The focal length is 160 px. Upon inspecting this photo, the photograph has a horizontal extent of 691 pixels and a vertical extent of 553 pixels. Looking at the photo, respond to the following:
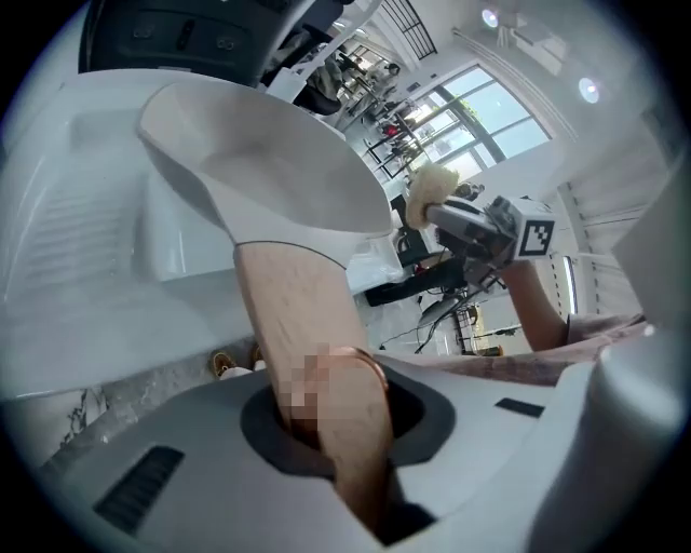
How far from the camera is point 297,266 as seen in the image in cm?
8.0

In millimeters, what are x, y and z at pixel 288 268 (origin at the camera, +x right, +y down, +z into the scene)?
(-28, -3, 77)

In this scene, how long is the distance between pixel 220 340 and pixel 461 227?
0.294m

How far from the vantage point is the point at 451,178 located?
16.7 cm

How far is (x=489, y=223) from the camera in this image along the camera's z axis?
172mm

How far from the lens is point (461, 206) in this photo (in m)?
0.217

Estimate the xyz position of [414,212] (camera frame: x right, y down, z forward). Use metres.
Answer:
(0.093, -0.087, 0.207)

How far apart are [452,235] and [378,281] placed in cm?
16.1

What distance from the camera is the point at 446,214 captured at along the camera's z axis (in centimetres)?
18.4

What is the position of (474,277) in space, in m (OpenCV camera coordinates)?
(0.208, 0.003, 0.225)

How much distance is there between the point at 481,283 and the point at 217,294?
0.360 metres

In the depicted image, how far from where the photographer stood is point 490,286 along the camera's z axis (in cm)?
22.5

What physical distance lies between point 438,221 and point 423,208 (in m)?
0.027

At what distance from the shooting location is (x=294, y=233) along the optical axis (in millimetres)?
88

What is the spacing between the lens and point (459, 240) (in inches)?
8.68

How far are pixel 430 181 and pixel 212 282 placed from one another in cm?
27.0

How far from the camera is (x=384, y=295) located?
142.9 centimetres
